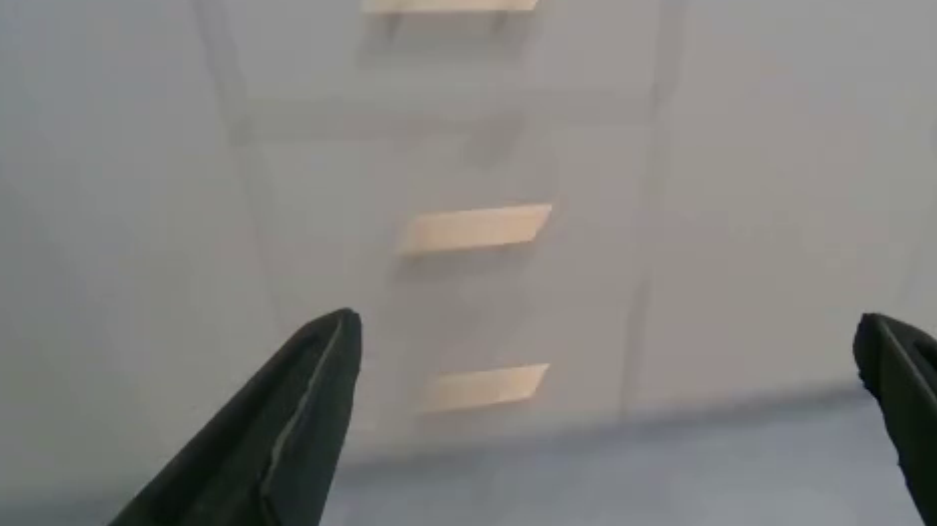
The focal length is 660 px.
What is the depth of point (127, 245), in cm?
61.0
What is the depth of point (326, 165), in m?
0.610
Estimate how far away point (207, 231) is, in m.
0.621
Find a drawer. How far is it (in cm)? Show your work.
Position in the image: (320, 49)
Endpoints: (233, 47), (655, 47)
Size in pixels = 655 - 233 = 422 px
True size ≈ 37.2 cm
Depth = focal length * true size / size in pixels = 660 * 37.2 / 422 = 58.2 cm
